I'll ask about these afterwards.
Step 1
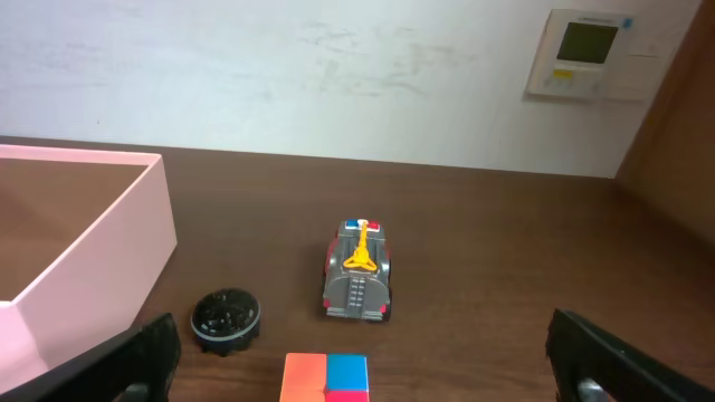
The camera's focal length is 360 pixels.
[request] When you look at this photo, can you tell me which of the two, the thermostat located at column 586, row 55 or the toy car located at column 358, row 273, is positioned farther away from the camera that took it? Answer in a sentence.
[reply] It would be the thermostat.
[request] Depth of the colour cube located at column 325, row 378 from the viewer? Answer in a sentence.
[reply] That's 211 millimeters.
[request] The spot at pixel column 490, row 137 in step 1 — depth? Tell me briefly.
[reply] Estimated at 620 millimeters.
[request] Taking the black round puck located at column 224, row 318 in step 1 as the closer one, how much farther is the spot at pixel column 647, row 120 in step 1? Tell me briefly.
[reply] Around 326 millimeters, I think.
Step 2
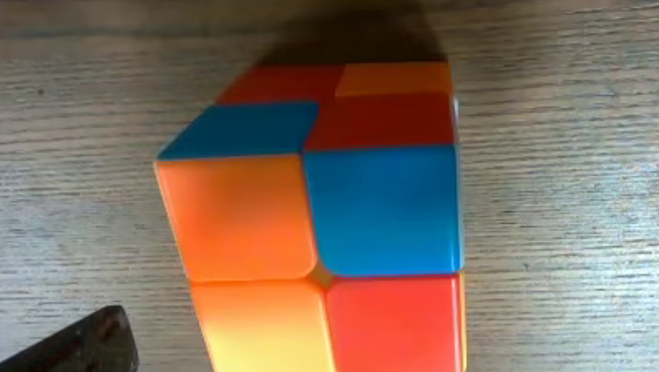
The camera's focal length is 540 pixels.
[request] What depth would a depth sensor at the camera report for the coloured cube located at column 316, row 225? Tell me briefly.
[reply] 92 millimeters or so.
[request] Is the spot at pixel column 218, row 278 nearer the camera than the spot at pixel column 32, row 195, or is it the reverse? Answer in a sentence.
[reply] I'd say the spot at pixel column 218, row 278.
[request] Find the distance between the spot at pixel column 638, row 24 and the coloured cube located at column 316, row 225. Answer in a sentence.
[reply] The distance is about 87 millimeters.
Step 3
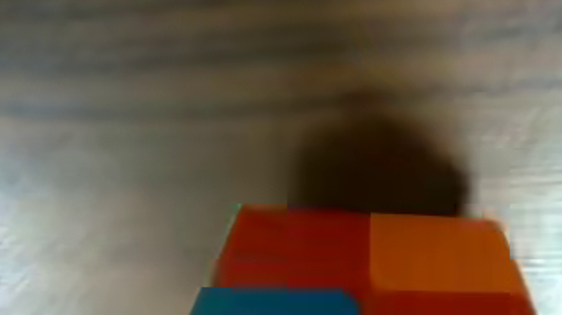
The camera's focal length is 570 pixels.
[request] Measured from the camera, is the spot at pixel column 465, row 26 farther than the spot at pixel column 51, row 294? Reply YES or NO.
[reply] NO
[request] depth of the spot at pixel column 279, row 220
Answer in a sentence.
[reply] The camera is 98 millimeters from the spot at pixel column 279, row 220.
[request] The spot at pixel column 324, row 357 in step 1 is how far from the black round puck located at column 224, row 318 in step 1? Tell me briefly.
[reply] Around 96 millimeters.
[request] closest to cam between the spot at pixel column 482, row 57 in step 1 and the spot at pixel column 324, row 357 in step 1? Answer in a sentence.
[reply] That's the spot at pixel column 324, row 357 in step 1.
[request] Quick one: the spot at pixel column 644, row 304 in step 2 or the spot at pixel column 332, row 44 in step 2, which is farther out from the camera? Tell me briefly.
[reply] the spot at pixel column 644, row 304 in step 2
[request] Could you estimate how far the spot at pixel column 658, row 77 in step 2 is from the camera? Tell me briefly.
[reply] Looks like 118 millimeters.
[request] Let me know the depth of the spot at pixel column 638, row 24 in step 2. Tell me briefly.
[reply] Approximately 113 millimeters.
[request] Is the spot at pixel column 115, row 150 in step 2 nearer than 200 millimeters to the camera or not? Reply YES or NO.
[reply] YES
